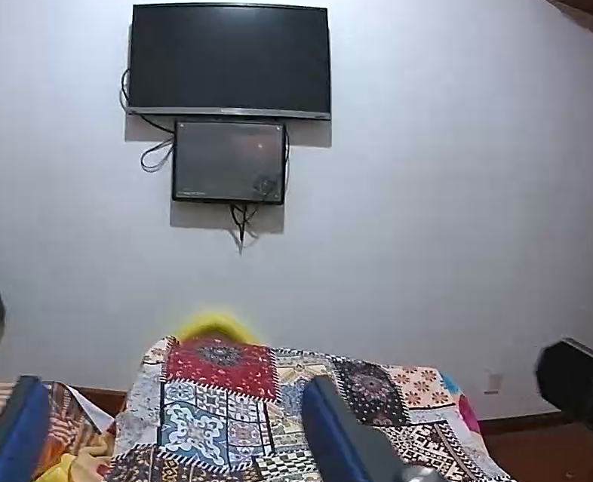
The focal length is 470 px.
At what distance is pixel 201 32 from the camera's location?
1565 mm

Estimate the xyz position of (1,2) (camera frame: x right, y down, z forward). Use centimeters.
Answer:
(-117.3, -106.1, 149.2)

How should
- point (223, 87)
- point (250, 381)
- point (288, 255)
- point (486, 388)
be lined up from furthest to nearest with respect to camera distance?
1. point (486, 388)
2. point (288, 255)
3. point (223, 87)
4. point (250, 381)

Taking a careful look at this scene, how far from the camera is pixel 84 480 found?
0.623 metres

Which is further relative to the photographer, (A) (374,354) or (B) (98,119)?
(A) (374,354)

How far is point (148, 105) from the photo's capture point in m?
1.560

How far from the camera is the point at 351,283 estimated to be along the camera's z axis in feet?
5.826

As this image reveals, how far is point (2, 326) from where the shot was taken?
5.230 ft

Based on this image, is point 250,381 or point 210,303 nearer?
point 250,381

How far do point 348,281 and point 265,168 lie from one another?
20.91 inches

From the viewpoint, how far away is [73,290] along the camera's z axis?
5.348 ft

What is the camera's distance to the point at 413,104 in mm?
1754

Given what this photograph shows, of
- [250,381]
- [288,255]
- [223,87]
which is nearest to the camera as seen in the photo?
[250,381]

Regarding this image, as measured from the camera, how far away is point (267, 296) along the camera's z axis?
1739 millimetres

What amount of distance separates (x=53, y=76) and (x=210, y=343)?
1.262m

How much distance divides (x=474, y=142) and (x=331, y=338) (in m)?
0.987

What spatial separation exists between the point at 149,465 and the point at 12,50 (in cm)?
170.6

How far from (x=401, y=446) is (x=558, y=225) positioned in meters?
1.516

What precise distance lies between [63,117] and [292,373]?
1293 mm

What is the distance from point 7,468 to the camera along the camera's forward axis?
0.228 ft

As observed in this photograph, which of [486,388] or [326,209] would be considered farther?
[486,388]

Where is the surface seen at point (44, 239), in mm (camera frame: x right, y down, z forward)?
(-959, -14, 1595)

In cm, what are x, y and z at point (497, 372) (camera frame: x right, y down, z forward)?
(94.2, 56.0, 191.2)
